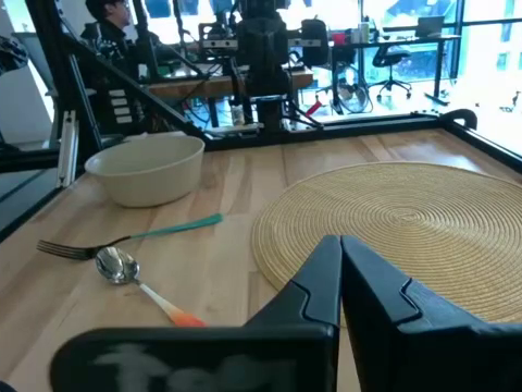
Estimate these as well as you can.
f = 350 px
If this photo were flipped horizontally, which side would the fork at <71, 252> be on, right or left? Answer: Right
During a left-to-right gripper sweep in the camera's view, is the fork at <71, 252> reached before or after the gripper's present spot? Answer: Before
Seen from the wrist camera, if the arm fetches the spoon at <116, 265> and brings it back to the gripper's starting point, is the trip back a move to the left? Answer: No
